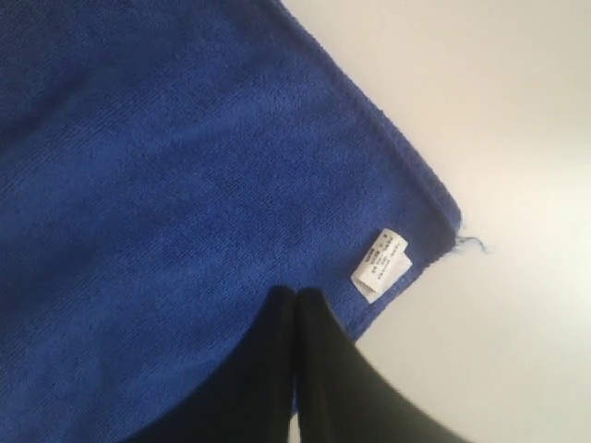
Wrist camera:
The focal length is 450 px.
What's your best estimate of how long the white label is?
Roughly 3.0 centimetres.
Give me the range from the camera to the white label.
Roughly 19.8 centimetres.
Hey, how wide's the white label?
Roughly 1.9 centimetres.
